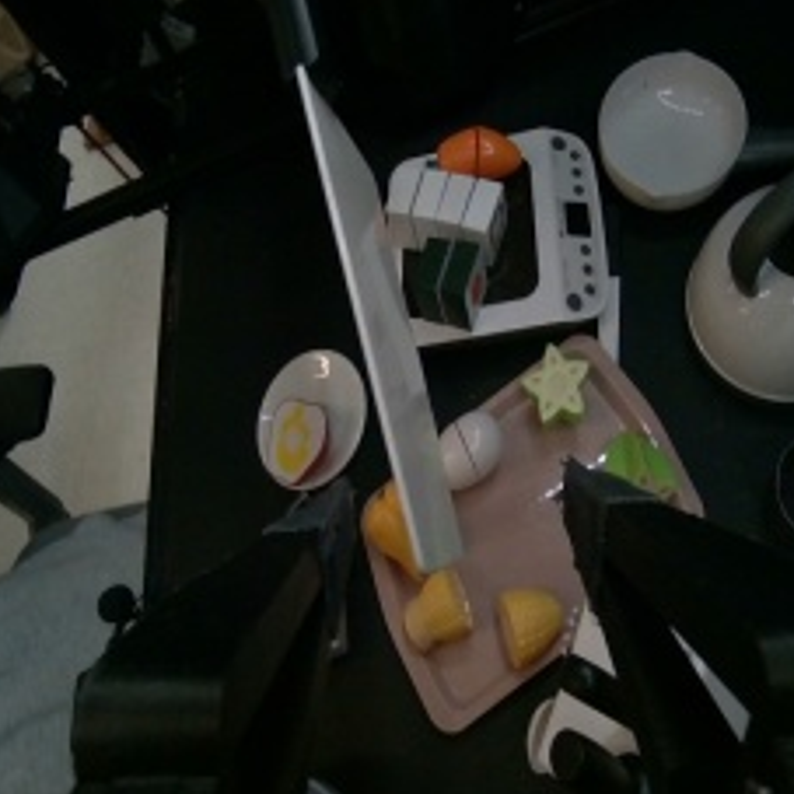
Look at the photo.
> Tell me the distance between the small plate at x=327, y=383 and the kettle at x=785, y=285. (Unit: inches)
13.6 in
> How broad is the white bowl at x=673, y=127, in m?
0.113 m
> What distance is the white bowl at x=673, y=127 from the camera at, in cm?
46.0 cm
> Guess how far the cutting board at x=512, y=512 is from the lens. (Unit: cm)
40.7 cm
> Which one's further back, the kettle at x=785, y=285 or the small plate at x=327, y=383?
The small plate
